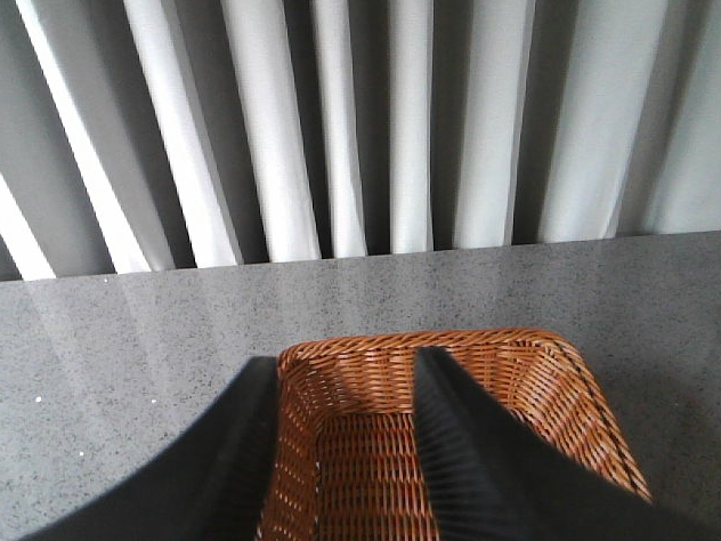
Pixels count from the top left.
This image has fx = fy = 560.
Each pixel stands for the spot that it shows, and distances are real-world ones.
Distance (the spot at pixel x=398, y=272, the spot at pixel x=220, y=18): 326 mm
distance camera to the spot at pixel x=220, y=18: 545 mm
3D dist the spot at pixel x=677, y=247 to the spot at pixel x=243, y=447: 695 mm
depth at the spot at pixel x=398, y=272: 649 mm
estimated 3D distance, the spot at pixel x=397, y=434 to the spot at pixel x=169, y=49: 400 mm
